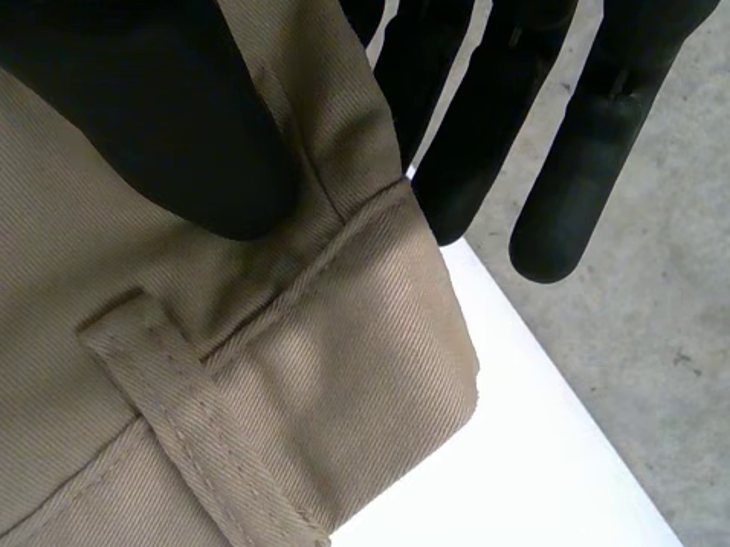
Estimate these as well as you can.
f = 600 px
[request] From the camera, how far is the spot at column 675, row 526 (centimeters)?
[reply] I'd say 63.1 cm.
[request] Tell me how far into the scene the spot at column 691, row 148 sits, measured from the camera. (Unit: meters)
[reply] Roughly 0.546 m from the viewpoint.
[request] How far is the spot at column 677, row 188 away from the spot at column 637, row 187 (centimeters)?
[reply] Just about 3.4 cm.
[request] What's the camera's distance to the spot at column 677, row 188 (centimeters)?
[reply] Depth: 55.8 cm.
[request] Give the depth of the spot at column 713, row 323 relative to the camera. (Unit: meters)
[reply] Approximately 0.573 m.
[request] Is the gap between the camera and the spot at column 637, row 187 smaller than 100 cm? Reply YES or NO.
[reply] YES
